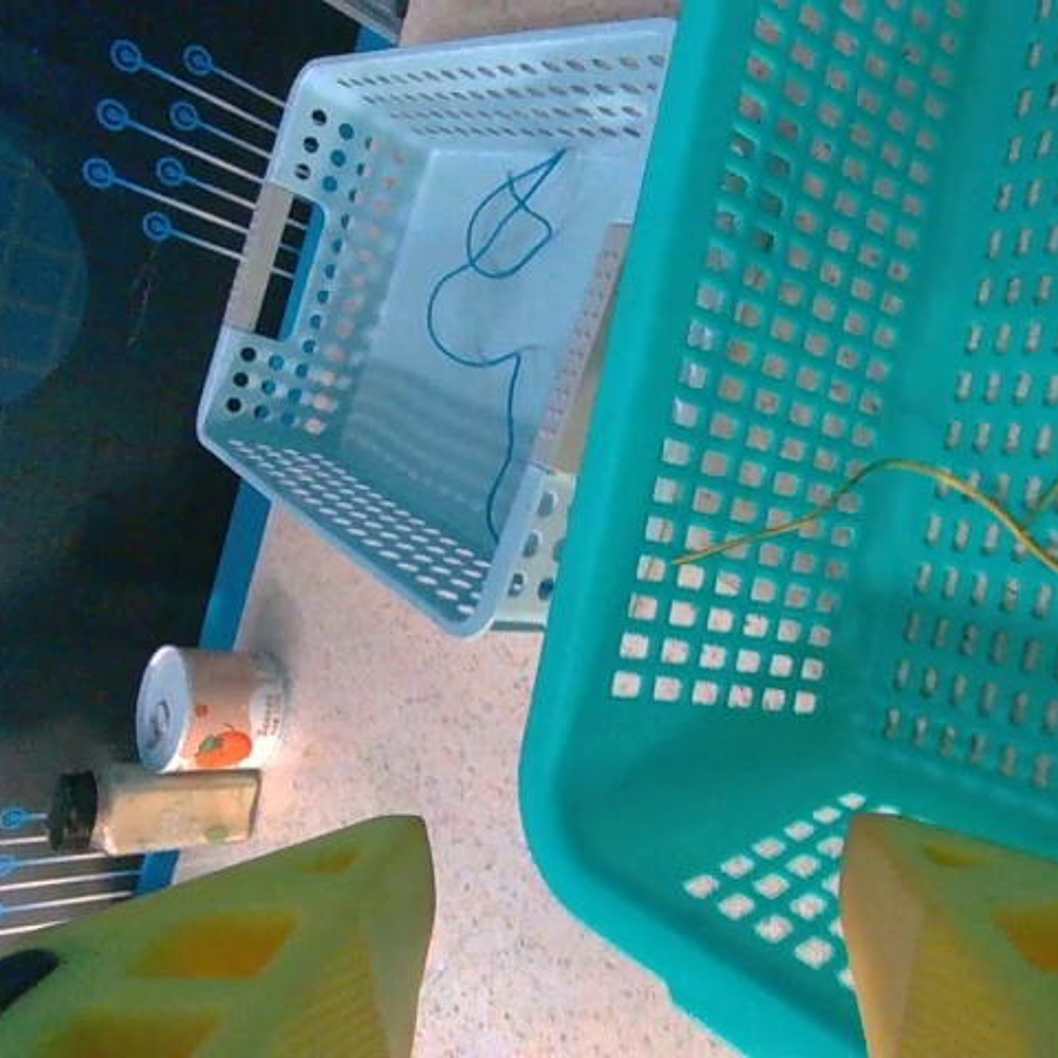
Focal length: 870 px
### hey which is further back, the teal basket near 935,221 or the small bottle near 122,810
The small bottle

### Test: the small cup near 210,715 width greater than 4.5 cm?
Yes

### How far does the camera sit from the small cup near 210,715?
49.5 cm

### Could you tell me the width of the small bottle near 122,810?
4.4 cm

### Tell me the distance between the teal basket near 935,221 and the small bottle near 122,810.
50.2 cm

